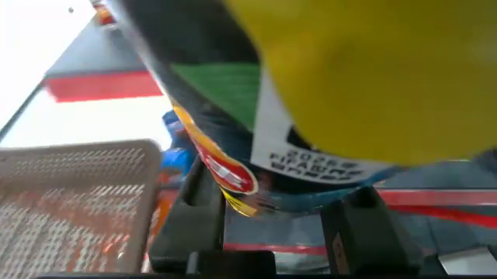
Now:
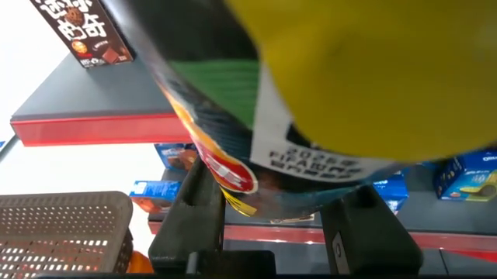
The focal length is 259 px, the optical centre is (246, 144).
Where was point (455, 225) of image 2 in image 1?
[440, 180]
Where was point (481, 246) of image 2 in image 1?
[461, 198]
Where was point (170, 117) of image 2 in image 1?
hidden
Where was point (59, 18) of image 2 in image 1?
out of view
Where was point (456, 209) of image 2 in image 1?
[441, 167]
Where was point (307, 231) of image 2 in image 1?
hidden
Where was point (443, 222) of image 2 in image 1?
[430, 178]
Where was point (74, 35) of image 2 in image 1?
out of view
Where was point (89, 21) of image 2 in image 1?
out of view
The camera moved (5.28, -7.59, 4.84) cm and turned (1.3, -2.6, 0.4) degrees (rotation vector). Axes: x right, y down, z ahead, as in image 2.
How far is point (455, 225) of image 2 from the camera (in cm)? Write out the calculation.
Match in image 1: (440, 180)
Lens distortion: small
Corrected for the turn = (440, 180) rotated by (-1.3, 2.6, -0.4) degrees = (460, 186)
Disparity in y = 186 - 225 = -39 px
Pixels from centre = 186 - 144 = 42 px
Depth = (focal length × move down - pixels from centre × move ahead) / disparity = (259 × (-7.59) - 42 × 4.84) / (-39) = (-1965.81 - 203.28) / (-39) = -2169.09 / (-39) = 55.6 cm
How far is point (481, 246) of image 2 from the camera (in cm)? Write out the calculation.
Match in image 1: (461, 198)
Lens distortion: small
Corrected for the turn = (461, 198) rotated by (-1.3, 2.6, -0.4) degrees = (483, 205)
Disparity in y = 205 - 246 = -41 px
Pixels from centre = 205 - 144 = 61 px
Depth = (focal length × move down - pixels from centre × move ahead) / disparity = (259 × (-7.59) - 61 × 4.84) / (-41) = (-1965.81 - 295.24) / (-41) = -2261.05 / (-41) = 55.1 cm
